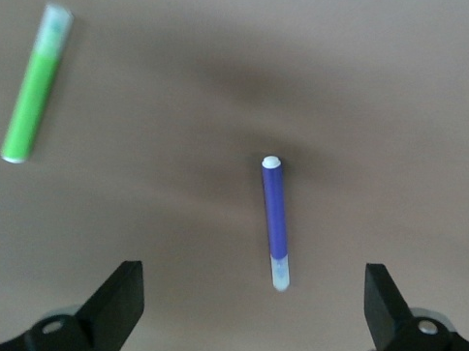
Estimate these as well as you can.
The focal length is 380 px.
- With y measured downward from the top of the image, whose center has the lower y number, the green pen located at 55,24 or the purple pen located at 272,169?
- The green pen
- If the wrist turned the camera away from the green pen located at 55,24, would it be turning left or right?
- Right
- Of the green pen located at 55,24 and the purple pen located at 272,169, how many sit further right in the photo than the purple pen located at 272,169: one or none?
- None
